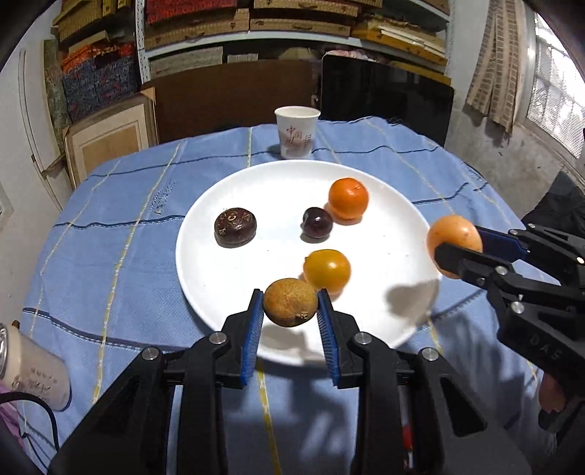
est. distance point (295, 322) to the white plate at (274, 195) ... 0.19m
the small rough brown fruit at (291, 303) depth estimate ... 0.11m
the blue tablecloth at (109, 255) depth estimate ... 0.21m
